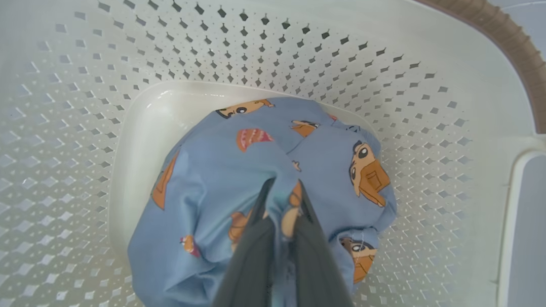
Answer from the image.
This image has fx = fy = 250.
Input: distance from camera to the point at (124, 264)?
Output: 21.7 cm
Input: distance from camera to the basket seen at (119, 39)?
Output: 15.7 cm
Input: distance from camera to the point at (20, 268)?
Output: 15.7 cm
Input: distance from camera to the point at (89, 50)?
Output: 15.5 cm
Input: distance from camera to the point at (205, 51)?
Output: 17.7 cm
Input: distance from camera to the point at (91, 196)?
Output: 21.1 cm
